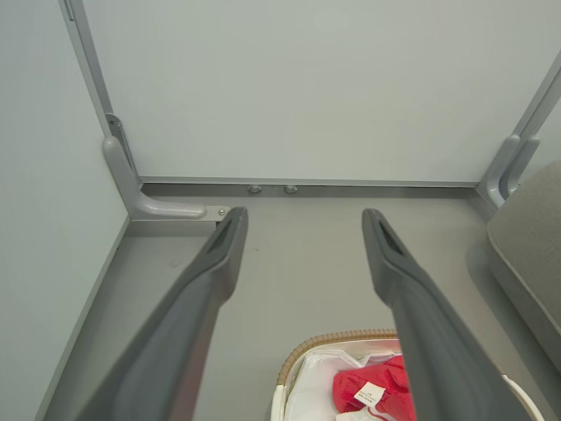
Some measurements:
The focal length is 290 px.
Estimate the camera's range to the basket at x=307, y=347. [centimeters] Close to 36.5 centimeters.
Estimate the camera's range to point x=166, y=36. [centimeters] Somewhere near 50.1 centimeters.
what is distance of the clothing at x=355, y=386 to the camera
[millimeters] It's about 373 millimeters away.
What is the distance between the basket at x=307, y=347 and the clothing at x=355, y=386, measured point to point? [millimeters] It's about 88 millimeters.
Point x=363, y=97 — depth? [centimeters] About 60.2 centimeters from the camera.
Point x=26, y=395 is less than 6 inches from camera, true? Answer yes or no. No.
